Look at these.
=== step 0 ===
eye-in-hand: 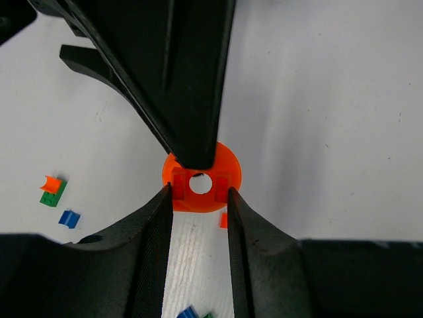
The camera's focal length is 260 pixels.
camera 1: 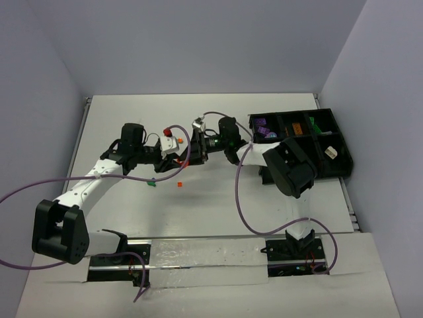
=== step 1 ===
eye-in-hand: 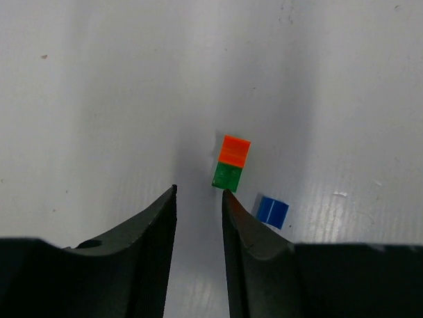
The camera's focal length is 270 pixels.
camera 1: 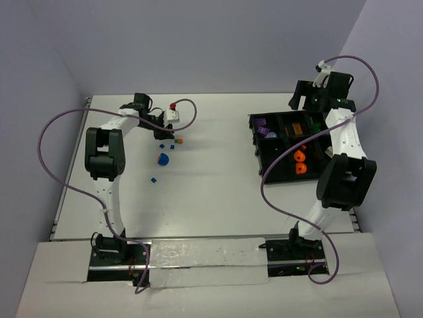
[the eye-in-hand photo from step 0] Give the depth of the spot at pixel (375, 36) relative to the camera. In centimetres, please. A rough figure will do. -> 32
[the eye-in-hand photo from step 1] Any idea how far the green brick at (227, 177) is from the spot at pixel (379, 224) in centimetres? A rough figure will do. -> 10
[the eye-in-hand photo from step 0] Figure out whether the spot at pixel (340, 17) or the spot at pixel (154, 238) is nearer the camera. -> spot at pixel (154, 238)
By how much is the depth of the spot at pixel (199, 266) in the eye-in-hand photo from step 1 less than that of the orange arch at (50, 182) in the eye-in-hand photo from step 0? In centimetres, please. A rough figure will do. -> 12
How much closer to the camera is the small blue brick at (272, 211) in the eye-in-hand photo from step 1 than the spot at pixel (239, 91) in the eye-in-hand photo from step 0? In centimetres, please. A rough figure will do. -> 15
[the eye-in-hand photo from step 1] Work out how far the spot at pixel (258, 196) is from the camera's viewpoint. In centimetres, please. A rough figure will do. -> 17
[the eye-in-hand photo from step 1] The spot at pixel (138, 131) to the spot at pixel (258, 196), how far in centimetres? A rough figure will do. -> 9
